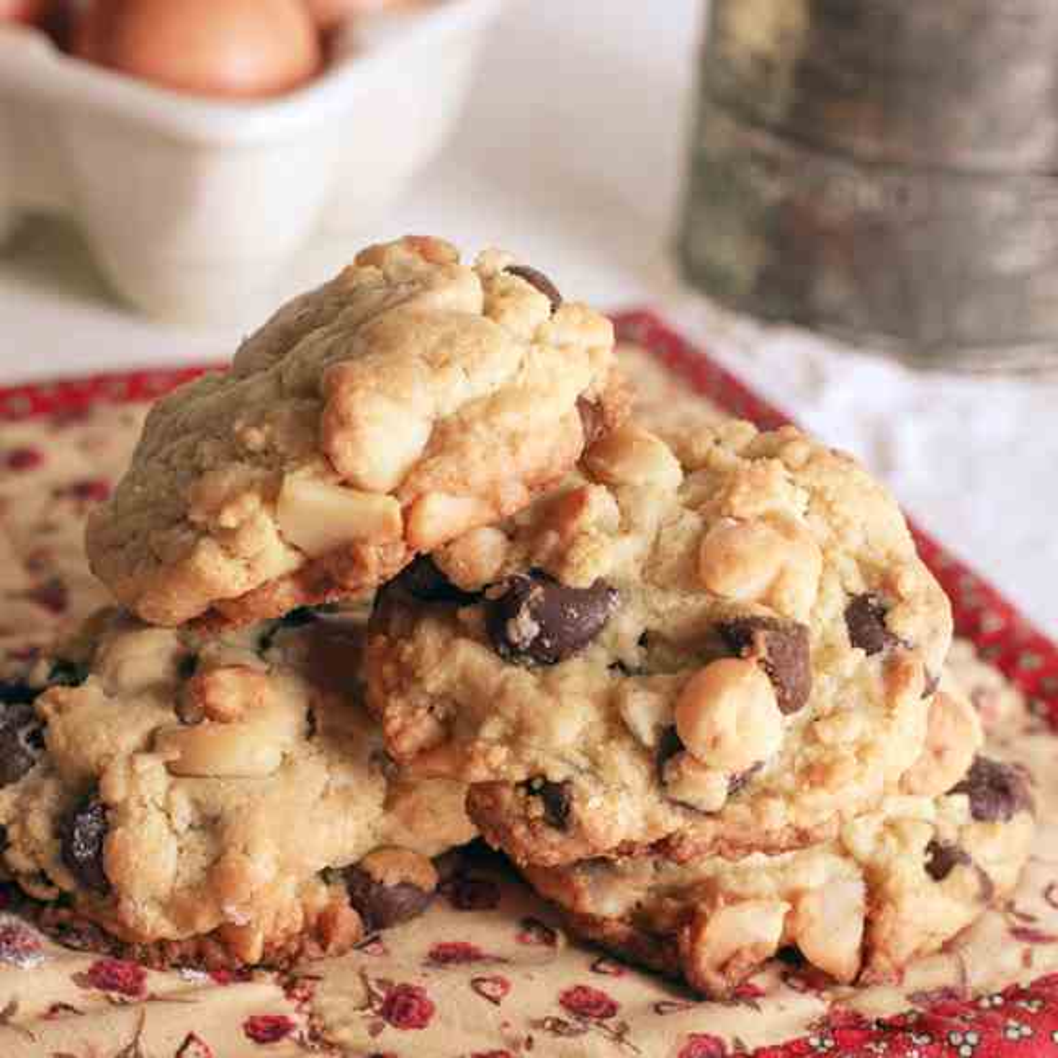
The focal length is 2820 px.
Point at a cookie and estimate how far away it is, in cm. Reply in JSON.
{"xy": [670, 654], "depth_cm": 32.7}
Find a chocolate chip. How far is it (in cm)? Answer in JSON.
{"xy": [547, 619], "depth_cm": 32.3}
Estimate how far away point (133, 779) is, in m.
0.333
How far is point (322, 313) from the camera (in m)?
0.344
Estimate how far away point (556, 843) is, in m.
0.321
